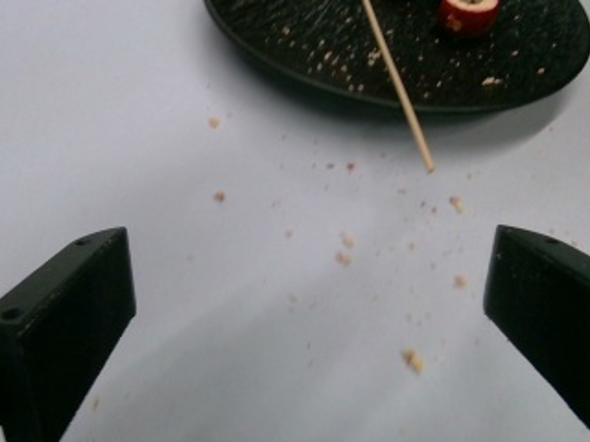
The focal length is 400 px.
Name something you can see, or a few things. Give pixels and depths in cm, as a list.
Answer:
- plate (319, 56): 19.5 cm

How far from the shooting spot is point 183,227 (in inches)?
5.92

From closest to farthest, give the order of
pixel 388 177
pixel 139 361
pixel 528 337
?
pixel 528 337, pixel 139 361, pixel 388 177

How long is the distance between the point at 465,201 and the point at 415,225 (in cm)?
2.7

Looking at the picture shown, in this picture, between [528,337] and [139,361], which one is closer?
[528,337]

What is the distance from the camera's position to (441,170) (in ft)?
0.596

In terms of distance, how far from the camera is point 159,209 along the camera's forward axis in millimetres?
154

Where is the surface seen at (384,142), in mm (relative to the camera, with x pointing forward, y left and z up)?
(186, -41, 36)

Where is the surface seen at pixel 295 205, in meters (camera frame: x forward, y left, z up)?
(0.162, 0.000, 0.006)

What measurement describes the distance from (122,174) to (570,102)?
22.6 centimetres

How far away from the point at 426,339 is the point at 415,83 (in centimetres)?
11.6

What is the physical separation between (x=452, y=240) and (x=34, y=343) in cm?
14.6

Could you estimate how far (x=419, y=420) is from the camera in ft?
0.407

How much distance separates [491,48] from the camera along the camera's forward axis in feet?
0.712

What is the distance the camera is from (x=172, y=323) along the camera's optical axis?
0.132 meters

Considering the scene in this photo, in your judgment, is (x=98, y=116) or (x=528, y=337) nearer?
(x=528, y=337)

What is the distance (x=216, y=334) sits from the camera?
0.132m

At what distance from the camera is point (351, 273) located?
0.149 m
